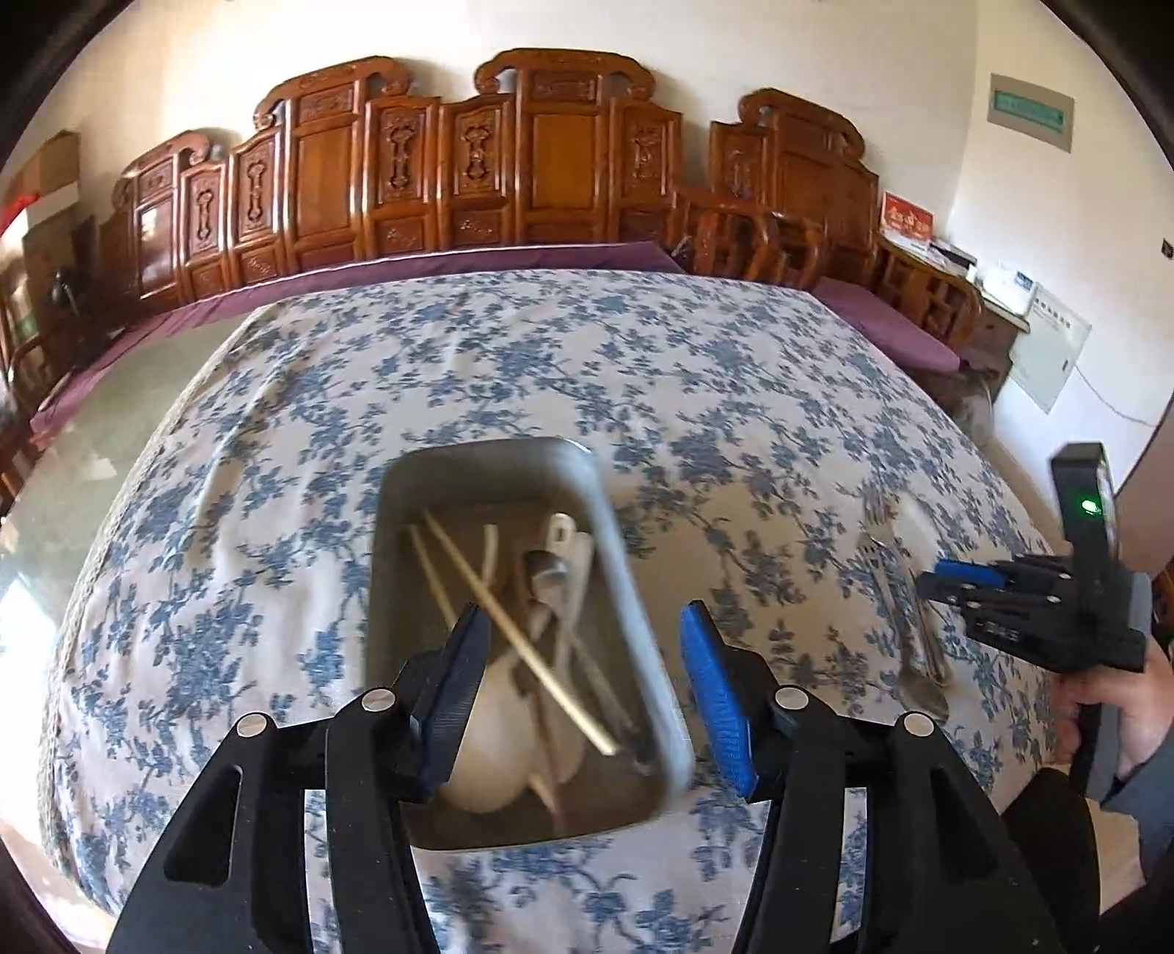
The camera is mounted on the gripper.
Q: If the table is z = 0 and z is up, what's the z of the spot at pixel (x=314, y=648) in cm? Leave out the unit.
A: 0.0
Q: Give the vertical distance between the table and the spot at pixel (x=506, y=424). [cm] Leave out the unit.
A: 0.0
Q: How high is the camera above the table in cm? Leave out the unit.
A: 22.4
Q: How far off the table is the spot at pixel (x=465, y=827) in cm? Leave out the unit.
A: 2.0
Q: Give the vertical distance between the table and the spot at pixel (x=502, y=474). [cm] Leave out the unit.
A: 2.9
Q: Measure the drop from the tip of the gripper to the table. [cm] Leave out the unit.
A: 10.6
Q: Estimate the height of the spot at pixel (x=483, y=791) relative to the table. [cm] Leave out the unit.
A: 2.9
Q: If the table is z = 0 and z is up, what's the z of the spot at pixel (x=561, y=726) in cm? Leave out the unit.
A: 3.1
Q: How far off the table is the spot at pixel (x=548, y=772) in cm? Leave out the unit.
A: 3.1
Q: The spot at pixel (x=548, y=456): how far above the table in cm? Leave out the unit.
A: 4.3
